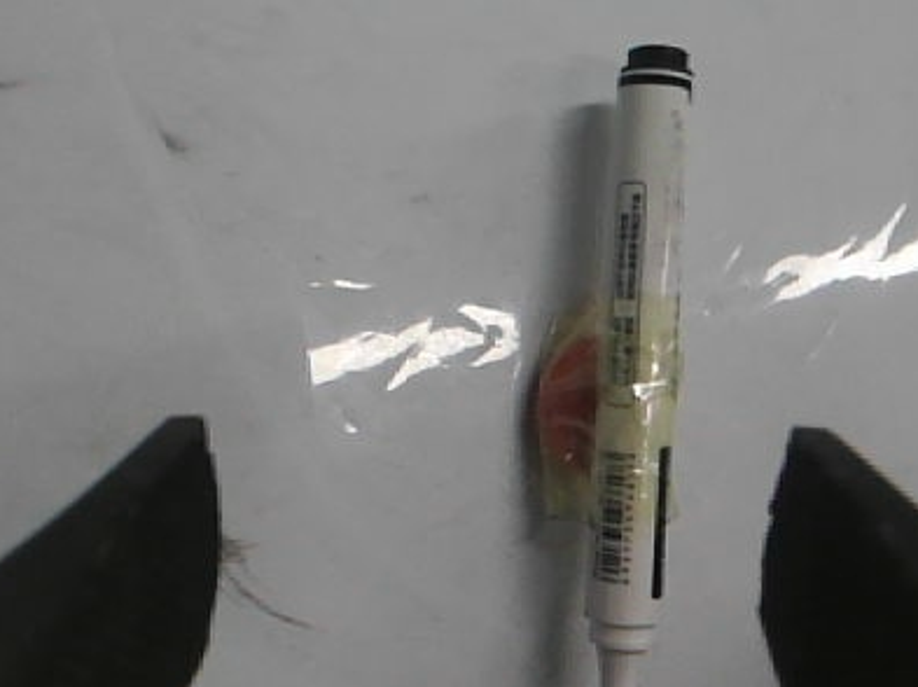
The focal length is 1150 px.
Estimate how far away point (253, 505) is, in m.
0.21
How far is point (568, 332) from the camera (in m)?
0.24
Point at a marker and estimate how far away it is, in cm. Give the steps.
Pixel: (645, 197)
Endpoints: (598, 403), (675, 407)
Size in pixels = sqrt((675 - 598)^2 + (407 - 403)^2) = 77 px
Real size: about 1.5 cm
Depth = focal length * real size / size in pixels = 1150 * 1.5 / 77 = 22.4 cm
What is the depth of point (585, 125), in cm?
24.7
